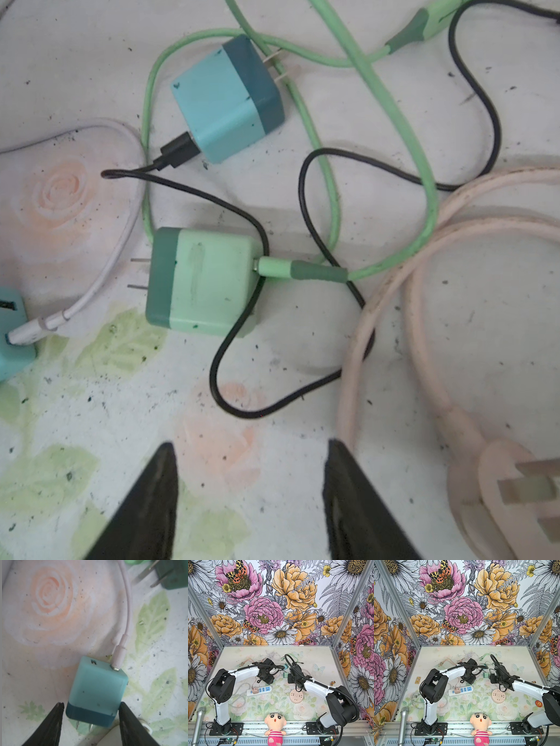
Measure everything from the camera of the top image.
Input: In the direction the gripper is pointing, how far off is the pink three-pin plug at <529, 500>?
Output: 0.6 cm
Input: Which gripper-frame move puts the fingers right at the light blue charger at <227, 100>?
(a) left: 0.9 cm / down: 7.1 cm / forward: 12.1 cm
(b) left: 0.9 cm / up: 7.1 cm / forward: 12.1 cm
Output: (b) left: 0.9 cm / up: 7.1 cm / forward: 12.1 cm
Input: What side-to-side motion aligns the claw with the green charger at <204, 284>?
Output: left: 1.7 cm
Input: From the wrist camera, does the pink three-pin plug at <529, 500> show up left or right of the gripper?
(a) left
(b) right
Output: (b) right
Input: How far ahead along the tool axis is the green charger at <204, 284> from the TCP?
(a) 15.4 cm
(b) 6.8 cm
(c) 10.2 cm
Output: (b) 6.8 cm
